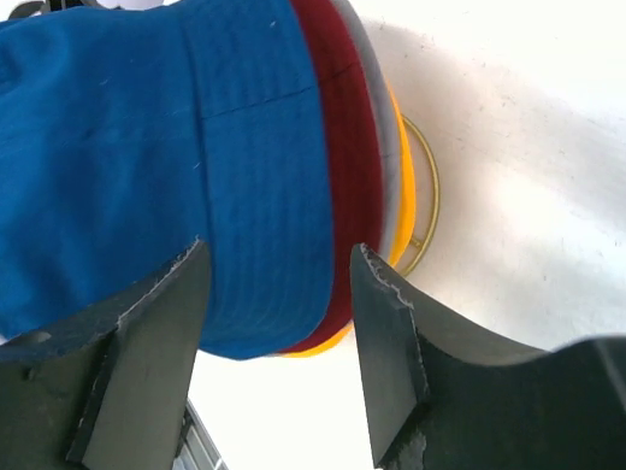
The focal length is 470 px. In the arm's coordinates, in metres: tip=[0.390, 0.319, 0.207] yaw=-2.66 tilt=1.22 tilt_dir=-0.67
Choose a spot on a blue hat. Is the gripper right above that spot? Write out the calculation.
Blue hat: at (104, 139)
Where the gripper would land: (523, 263)
Gap right in the picture ≈ -0.064 m
Gap up in the picture ≈ 0.044 m
Picture right, in the arm's axes = (cos(yaw), sin(yaw)) = (cos(-2.66), sin(-2.66)) = (-0.886, -0.463)
Picture up, in the arm's axes = (-sin(yaw), cos(yaw)) = (0.463, -0.886)
Move = gap right × picture right + gap up × picture up = -0.064 × (-0.886, -0.463) + 0.044 × (0.463, -0.886) = (0.077, -0.009) m
New position = tip + move = (0.390, 0.319) + (0.077, -0.009) = (0.467, 0.310) m
Length of the move = √(0.077² + (-0.009)²) = 0.078 m
Lined up (within 0.02 m)? 0.078 ≥ 0.02, so no
